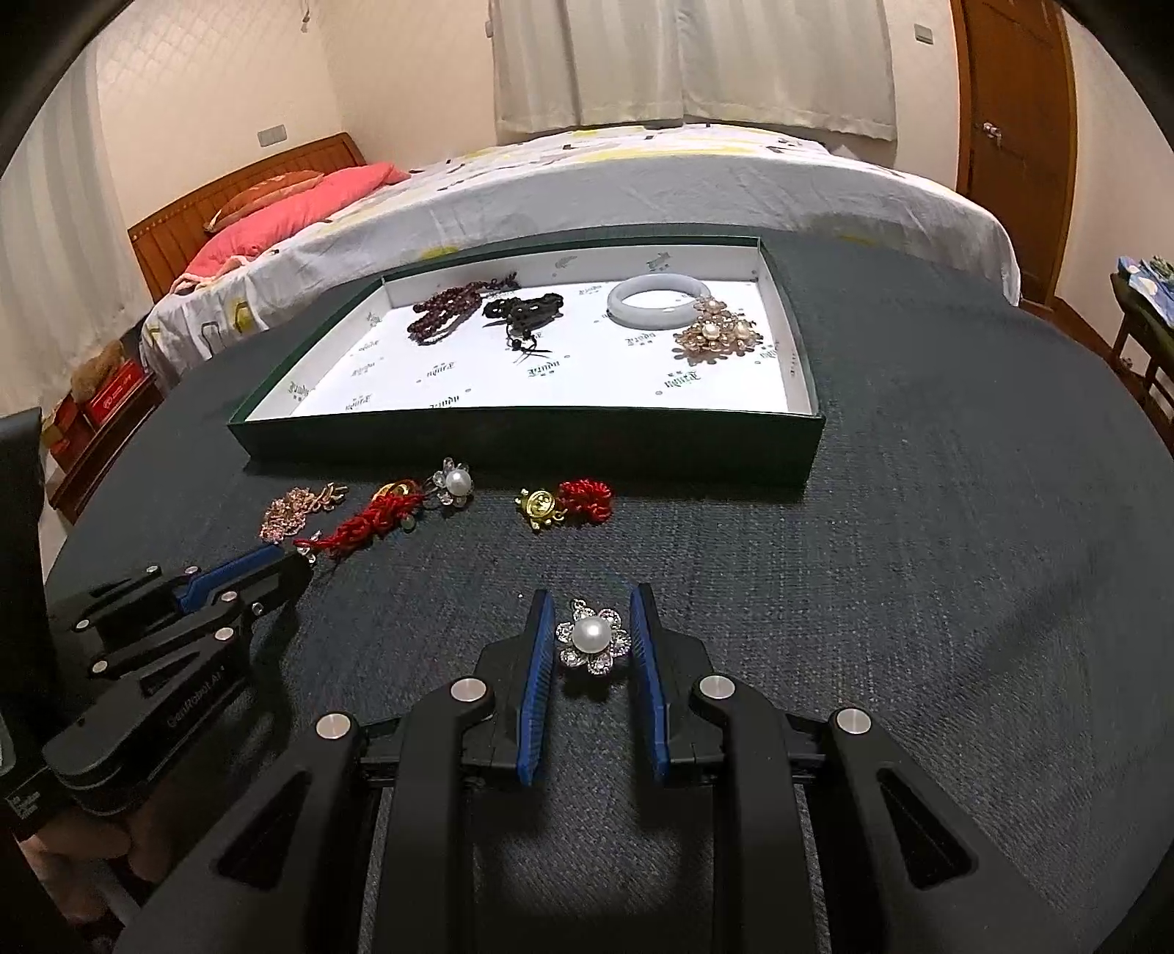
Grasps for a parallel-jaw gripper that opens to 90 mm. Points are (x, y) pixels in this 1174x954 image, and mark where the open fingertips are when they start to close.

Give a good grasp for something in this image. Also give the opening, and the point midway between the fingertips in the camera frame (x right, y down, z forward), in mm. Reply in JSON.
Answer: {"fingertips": [[723, 370], [735, 311]], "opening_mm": 69, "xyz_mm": [76, -86, 232]}

